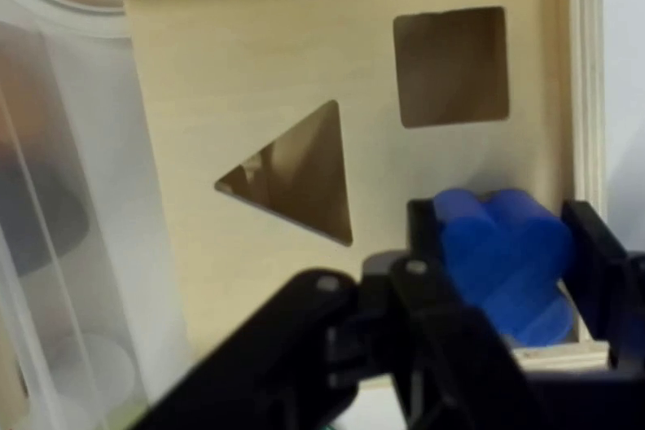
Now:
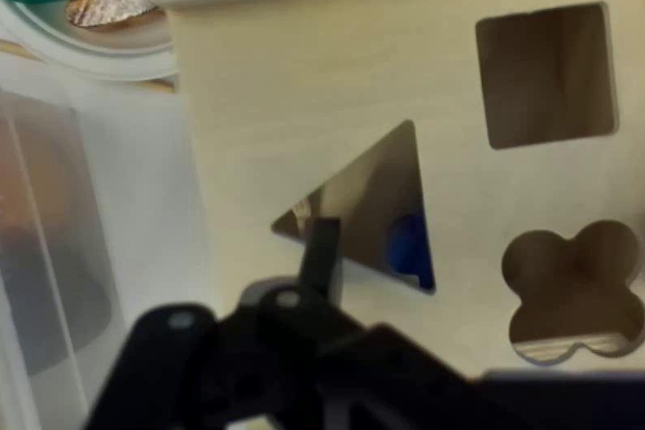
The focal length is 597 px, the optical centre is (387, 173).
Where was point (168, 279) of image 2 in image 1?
[141, 195]
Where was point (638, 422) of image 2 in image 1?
on the gripper
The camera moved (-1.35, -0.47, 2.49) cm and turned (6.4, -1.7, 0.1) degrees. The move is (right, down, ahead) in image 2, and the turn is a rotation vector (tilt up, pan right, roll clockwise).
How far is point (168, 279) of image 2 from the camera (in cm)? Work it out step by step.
Match in image 1: (141, 195)
Lens distortion: small
With the camera's turn undone = (141, 195) rotated by (-6.4, 1.7, -0.1) degrees = (159, 262)
Shift in y = 262 − 279 = -17 px
Pixels from centre = 262 − 173 = 89 px
Depth = (focal length × move down − pixels from centre × move ahead) ÷ shift = (597 × (-0.47) − 89 × 2.49) ÷ (-17) = (-280.59 − 221.61) ÷ (-17) = -502.2 ÷ (-17) = 29.5 cm
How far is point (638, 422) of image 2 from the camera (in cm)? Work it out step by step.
Match in image 1: it moves with the camera, so can't triangulate
Depth by eye ≈ 8.6 cm
